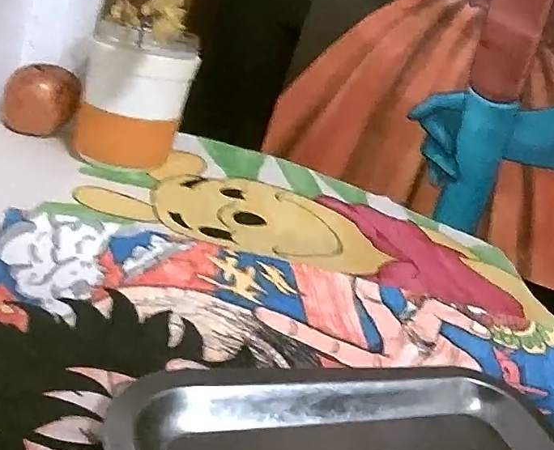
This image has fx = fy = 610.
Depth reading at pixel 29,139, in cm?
46.2cm.
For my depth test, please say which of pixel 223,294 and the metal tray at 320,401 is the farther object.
I think pixel 223,294.
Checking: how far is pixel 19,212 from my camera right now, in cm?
The depth is 30.1cm.
